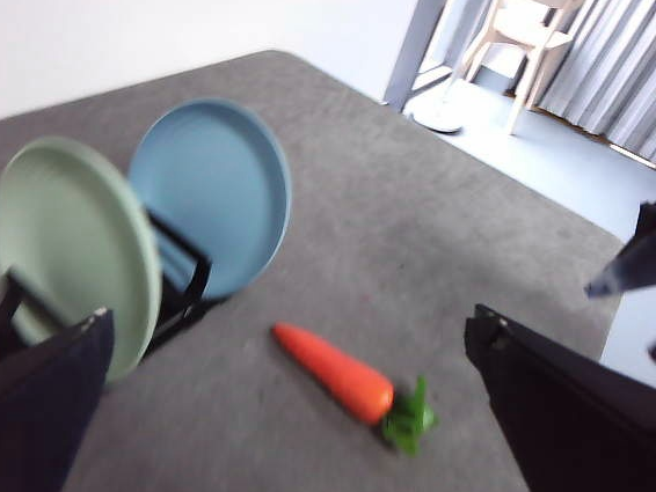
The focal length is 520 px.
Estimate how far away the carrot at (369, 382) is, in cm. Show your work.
Real span ≈ 16.7 cm
Endpoints: (289, 324), (429, 427)
Apparent span = √((429 - 289)² + (427 - 324)²) = 174 px
Distance = focal length · real span / apparent span = 520 · 16.7 / 174 = 49.9 cm
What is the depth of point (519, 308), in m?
0.667
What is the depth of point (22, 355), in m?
0.104
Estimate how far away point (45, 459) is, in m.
0.099
